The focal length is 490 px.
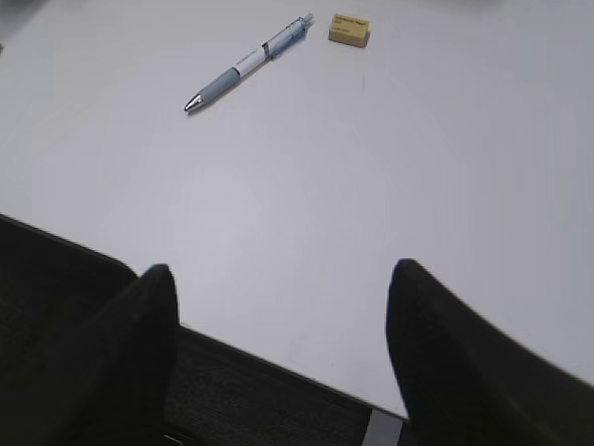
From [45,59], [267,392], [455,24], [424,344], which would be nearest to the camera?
[424,344]

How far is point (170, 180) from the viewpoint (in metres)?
0.363

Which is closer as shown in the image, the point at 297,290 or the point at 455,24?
the point at 297,290

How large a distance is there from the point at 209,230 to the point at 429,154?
0.178m

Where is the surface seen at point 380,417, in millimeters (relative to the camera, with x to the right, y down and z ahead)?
(164, 380, 995)

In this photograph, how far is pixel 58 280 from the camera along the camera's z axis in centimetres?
111.9

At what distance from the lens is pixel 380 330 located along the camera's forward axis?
1.066 feet

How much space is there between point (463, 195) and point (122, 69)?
0.952ft

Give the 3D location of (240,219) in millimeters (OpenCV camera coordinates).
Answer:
(-41, -3, 353)

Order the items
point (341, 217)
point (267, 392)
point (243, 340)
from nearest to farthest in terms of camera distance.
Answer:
point (243, 340) → point (341, 217) → point (267, 392)

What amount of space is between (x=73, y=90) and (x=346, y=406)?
84.8cm

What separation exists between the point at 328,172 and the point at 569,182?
182 millimetres

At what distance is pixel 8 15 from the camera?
0.422 m

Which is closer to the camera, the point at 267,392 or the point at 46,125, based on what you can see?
the point at 46,125

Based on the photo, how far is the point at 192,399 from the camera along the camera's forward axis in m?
1.035

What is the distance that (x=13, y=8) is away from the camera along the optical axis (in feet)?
1.394

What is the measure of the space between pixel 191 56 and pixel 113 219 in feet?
0.514

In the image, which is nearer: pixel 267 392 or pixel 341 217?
pixel 341 217

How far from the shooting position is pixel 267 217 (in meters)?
0.354

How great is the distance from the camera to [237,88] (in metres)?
0.400

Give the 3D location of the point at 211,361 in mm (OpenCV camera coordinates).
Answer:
(-182, 292, 1064)

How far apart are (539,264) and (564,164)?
0.090 metres

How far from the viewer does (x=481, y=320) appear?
9.2 centimetres
